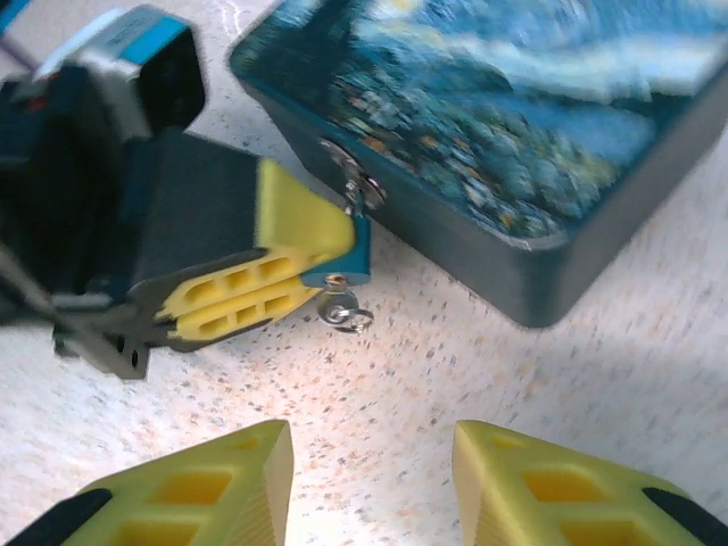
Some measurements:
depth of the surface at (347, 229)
around 15.2 centimetres

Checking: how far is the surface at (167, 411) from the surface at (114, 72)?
around 15.2 centimetres

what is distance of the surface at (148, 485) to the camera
around 6.6 centimetres

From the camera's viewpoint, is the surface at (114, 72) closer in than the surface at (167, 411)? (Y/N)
Y

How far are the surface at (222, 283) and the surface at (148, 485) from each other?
around 7.7 centimetres

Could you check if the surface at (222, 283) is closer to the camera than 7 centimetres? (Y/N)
N

